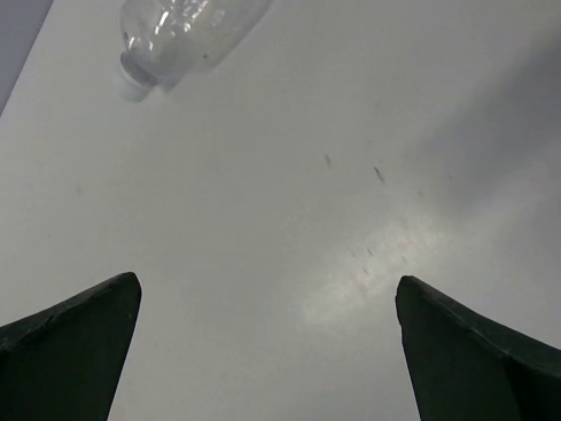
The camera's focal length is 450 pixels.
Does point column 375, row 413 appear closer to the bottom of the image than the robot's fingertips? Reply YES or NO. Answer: YES
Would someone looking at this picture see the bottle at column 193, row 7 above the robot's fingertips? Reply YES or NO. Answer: YES
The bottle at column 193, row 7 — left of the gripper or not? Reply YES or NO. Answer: YES
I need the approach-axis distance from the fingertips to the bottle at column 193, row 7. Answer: ~21.9 centimeters
